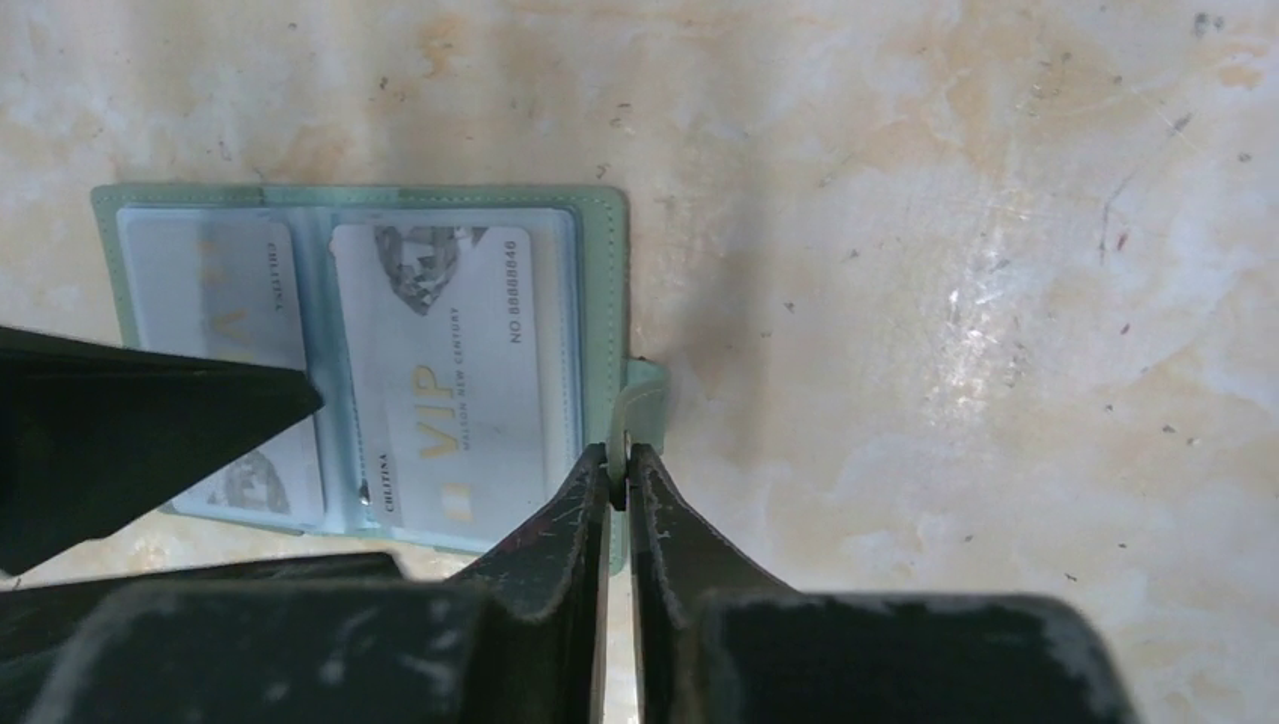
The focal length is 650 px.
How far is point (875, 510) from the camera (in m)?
0.162
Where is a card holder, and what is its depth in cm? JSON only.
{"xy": [388, 252], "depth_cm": 16.6}
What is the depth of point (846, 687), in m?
0.030
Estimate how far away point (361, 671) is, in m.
0.030
